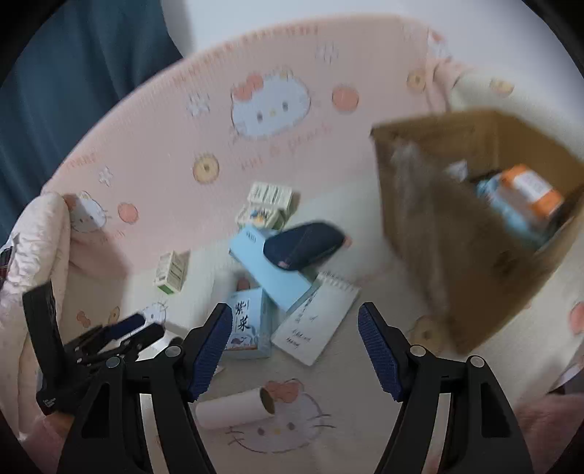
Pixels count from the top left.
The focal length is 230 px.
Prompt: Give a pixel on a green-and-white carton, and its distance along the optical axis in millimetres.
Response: (171, 271), 443 millimeters

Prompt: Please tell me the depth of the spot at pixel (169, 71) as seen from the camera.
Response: 353 millimeters

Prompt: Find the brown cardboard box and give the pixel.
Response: (460, 233)

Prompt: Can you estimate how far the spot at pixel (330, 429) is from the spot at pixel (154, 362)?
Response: 254 millimeters

